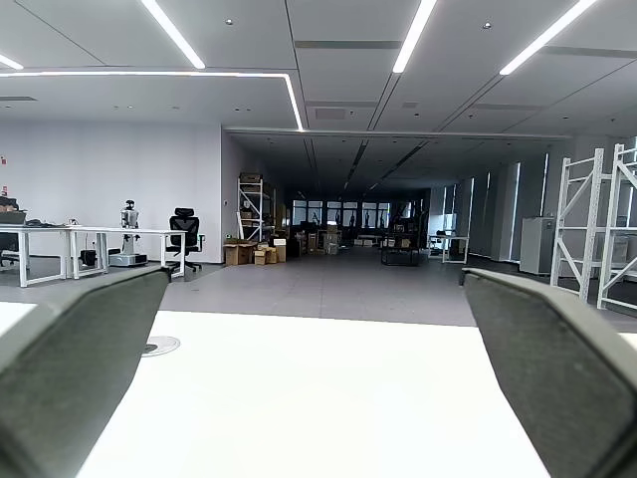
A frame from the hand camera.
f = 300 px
<question>From this vantage point, how far off is pixel (x=605, y=353)?
[A] 0.030 m
[B] 0.050 m</question>
<answer>B</answer>
<question>Pixel (x=179, y=353) from pixel (x=550, y=377), distance?
[A] 1.384 m
[B] 0.689 m
[C] 0.171 m
[D] 0.343 m</question>
<answer>D</answer>
<question>Compared with pixel (x=502, y=340), is pixel (x=474, y=351) closer to the camera?
[A] Yes
[B] No</question>
<answer>B</answer>
<question>So is pixel (x=337, y=368) further from the camera than 0.1 m, would you say?
[A] Yes
[B] No</question>
<answer>A</answer>
<question>Compute the depth of pixel (x=179, y=353) in camera coordinates.
[A] 1.411 m
[B] 0.330 m
[C] 0.869 m
[D] 0.536 m</question>
<answer>B</answer>
